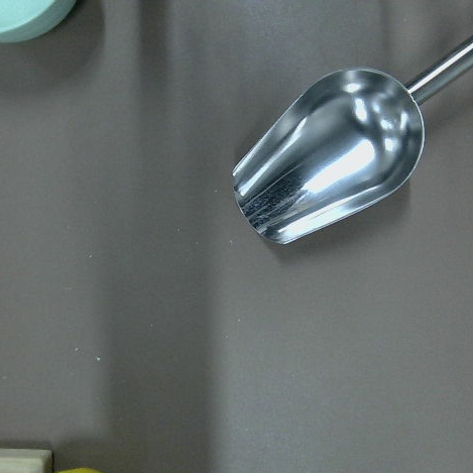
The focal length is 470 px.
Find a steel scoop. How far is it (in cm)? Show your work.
Position in the image: (345, 146)
Opposite edges: (342, 70), (421, 149)
Size in the image = sqrt((421 - 342)^2 + (149 - 70)^2) = 112 px
True size ≈ 7.9 cm
Depth = focal length * true size / size in the image = 470 * 7.9 / 112 = 33.2 cm
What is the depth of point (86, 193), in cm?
37.7
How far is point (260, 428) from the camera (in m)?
0.366
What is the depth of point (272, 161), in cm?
34.9
